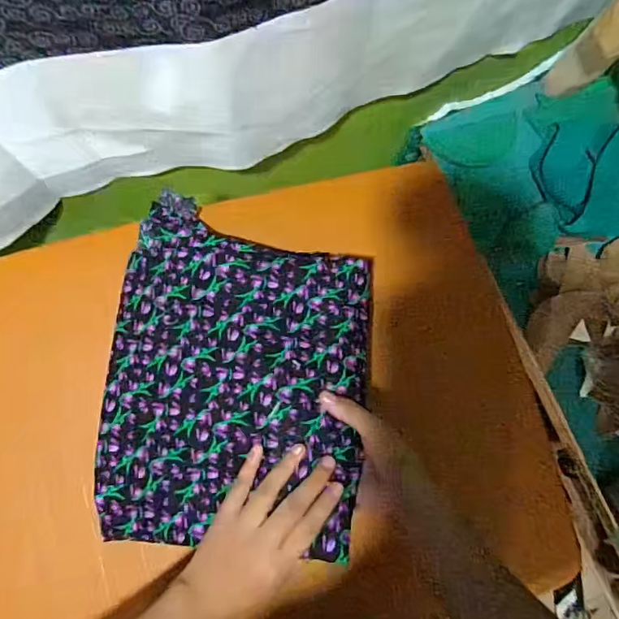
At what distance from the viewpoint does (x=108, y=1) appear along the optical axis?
1.131 feet

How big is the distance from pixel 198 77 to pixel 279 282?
19.9 cm

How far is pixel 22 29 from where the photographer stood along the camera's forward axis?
0.35m

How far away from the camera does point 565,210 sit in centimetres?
66.3

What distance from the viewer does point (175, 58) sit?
0.43 metres

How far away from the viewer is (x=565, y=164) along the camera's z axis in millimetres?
666

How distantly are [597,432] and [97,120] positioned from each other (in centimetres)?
67.8

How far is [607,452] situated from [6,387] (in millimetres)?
793

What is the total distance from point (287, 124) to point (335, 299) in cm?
25.1

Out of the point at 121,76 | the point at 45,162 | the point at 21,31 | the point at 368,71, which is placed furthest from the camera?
the point at 368,71

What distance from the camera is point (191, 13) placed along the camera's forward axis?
14.54 inches

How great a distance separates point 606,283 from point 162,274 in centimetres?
53.0

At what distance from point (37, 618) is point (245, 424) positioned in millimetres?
506

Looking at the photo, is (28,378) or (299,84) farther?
(28,378)

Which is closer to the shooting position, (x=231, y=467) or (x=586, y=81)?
(x=231, y=467)

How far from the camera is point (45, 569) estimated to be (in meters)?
0.69

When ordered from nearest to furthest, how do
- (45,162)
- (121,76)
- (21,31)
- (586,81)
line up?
(21,31) < (121,76) < (45,162) < (586,81)

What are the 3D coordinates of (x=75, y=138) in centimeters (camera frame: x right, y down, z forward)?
(-23.3, -17.0, 49.9)

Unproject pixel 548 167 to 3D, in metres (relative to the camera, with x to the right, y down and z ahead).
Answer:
(0.322, -0.191, 0.673)

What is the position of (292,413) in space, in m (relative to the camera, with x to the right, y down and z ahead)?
(-0.014, 0.086, 0.412)

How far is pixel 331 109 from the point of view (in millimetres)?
618

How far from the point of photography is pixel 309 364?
0.43 meters

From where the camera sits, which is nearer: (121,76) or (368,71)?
(121,76)
